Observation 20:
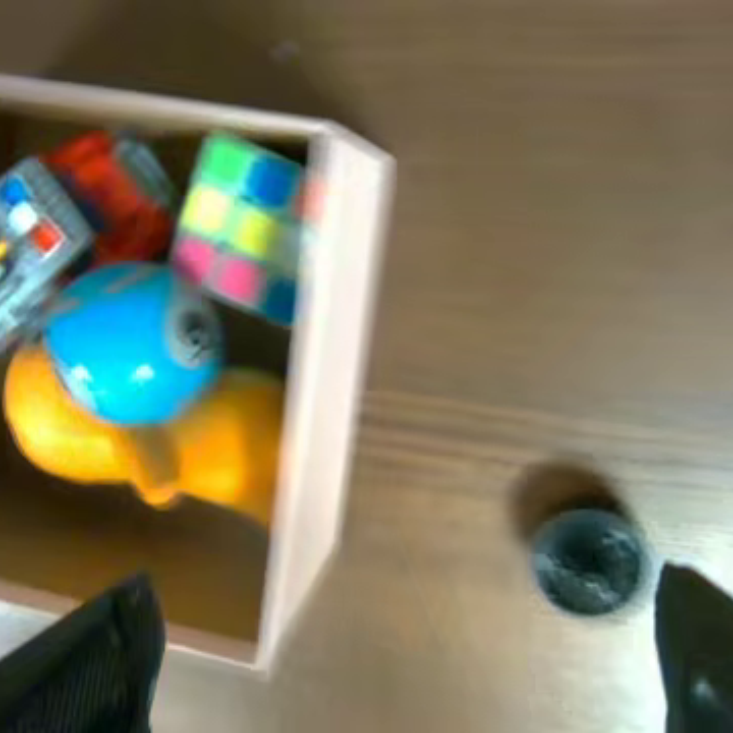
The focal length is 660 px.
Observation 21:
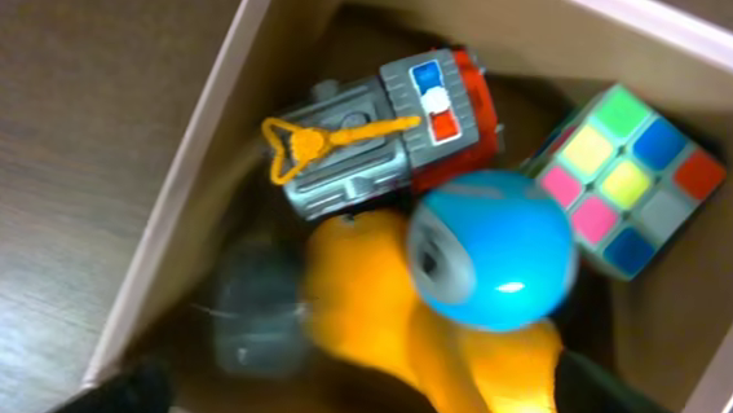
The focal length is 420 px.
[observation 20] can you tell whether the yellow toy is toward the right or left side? left
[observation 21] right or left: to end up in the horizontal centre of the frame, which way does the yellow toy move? left
